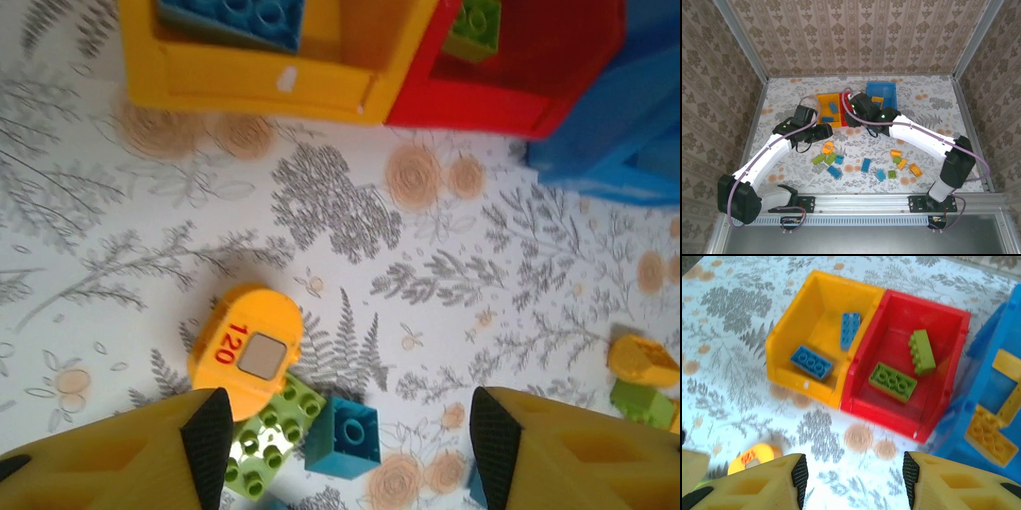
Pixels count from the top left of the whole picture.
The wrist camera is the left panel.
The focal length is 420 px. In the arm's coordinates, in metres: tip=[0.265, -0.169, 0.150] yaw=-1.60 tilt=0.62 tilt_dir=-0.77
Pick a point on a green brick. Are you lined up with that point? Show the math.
Green brick: pixel (271, 436)
Going straight down, the gripper lands at: (248, 330)
Gap right in the image ≈ 0.016 m
Gap up in the image ≈ -0.062 m
Image right, in the arm's axes = (cos(yaw), sin(yaw)) = (cos(-1.60), sin(-1.60)) = (-0.029, -1.000)
Image up, in the arm's axes = (-sin(yaw), cos(yaw)) = (1.000, -0.029)
Move = gap right · image right + gap up · image up = 0.016 · (-0.029, -1.000) + (-0.062) · (1.000, -0.029) = (-0.062, -0.014) m
Target = tip + move = (0.265, -0.169) + (-0.062, -0.014) = (0.203, -0.183) m
Distance to move = √((-0.062)² + (-0.014)²) = 0.064 m
Lined up (within 0.02 m)? 0.064 ≥ 0.02, so no
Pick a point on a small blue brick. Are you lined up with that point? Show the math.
Small blue brick: pixel (343, 434)
Going straight down, the gripper lands at: (248, 330)
Gap right in the image ≈ 0.052 m
Gap up in the image ≈ -0.064 m
Image right, in the arm's axes = (cos(yaw), sin(yaw)) = (cos(-1.60), sin(-1.60)) = (-0.029, -1.000)
Image up, in the arm's axes = (-sin(yaw), cos(yaw)) = (1.000, -0.029)
Move = gap right · image right + gap up · image up = 0.052 · (-0.029, -1.000) + (-0.064) · (1.000, -0.029) = (-0.066, -0.050) m
Target = tip + move = (0.265, -0.169) + (-0.066, -0.050) = (0.199, -0.219) m
Distance to move = √((-0.066)² + (-0.050)²) = 0.083 m
Lined up (within 0.02 m)? 0.083 ≥ 0.02, so no
